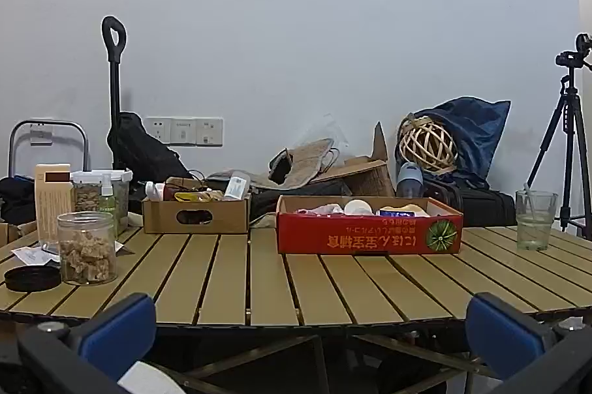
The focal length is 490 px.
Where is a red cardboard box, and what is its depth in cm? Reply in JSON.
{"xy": [438, 232], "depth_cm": 83.4}
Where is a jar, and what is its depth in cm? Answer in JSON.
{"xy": [87, 235], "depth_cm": 61.9}
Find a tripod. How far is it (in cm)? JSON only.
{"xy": [569, 105], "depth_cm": 141.4}
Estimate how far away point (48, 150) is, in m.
1.485
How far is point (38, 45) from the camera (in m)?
1.446
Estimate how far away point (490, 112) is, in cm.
147.3
